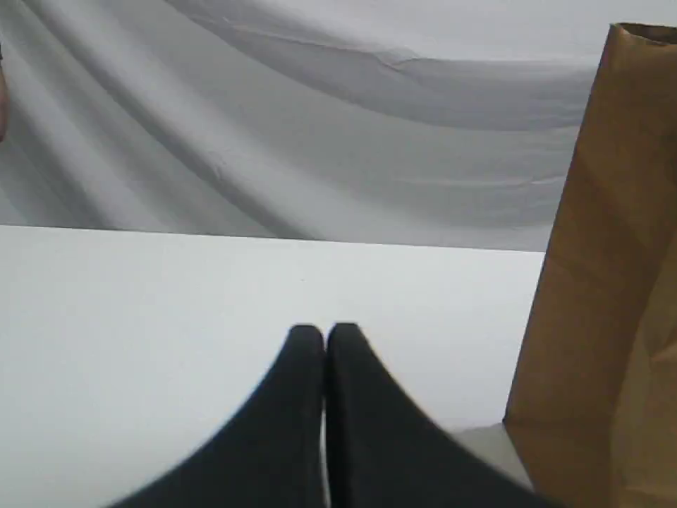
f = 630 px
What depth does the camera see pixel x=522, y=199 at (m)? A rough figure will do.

1.33 metres.

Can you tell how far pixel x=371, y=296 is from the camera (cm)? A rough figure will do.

63 centimetres.

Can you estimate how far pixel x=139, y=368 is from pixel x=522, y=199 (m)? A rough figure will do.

1.01 metres.

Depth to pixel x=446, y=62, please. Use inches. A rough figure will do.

44 inches.

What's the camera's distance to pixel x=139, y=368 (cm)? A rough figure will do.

49 centimetres.

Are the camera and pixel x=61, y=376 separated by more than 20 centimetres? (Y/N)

Y.

